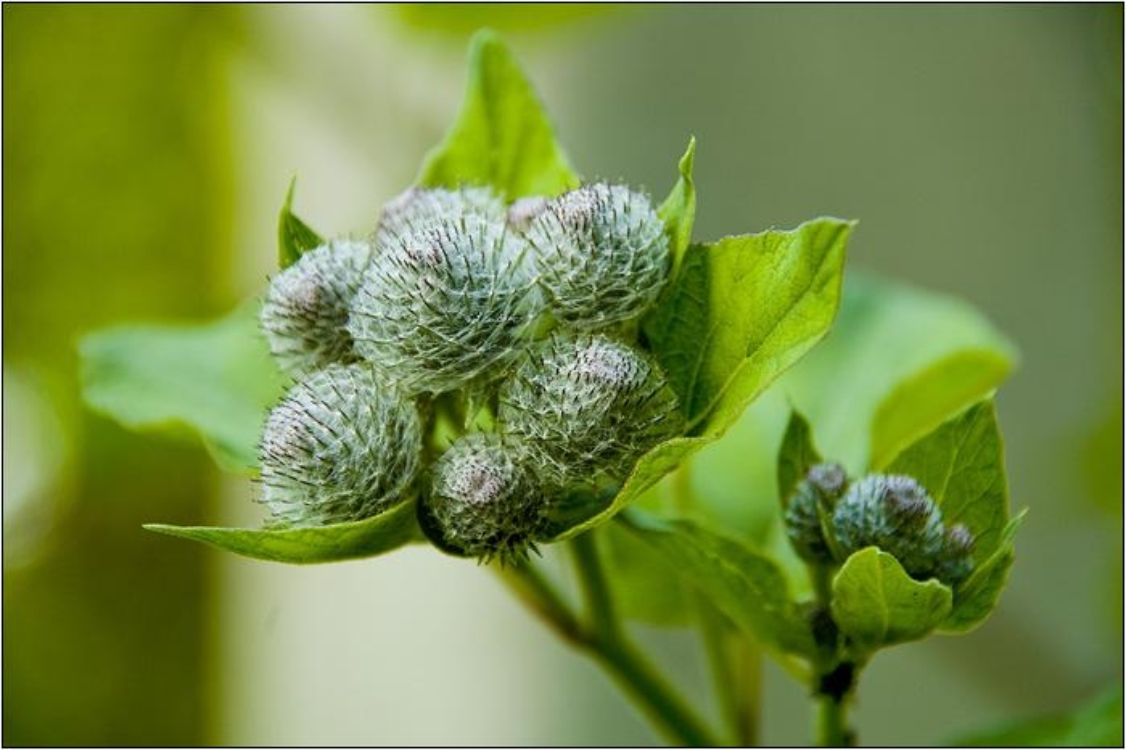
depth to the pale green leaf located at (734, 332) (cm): 23
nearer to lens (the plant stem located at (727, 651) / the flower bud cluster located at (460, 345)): flower bud cluster
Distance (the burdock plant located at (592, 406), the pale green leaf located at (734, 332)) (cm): 2
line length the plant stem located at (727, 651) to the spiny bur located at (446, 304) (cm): 8
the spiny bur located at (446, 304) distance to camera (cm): 22
